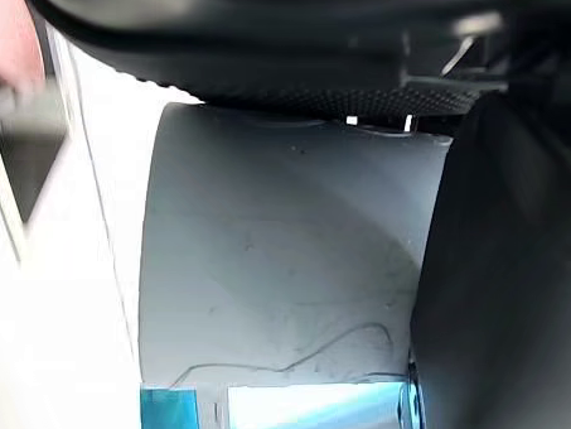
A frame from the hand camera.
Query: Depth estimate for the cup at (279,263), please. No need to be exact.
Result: It's roughly 3 inches from the lens.
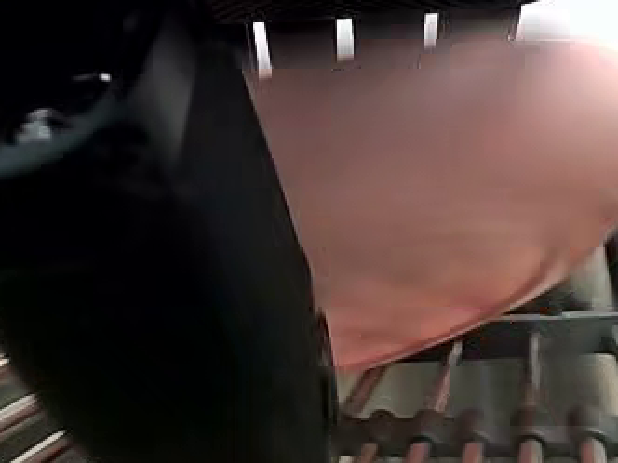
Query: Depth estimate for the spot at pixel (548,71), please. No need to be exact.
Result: It's roughly 4 inches from the lens.
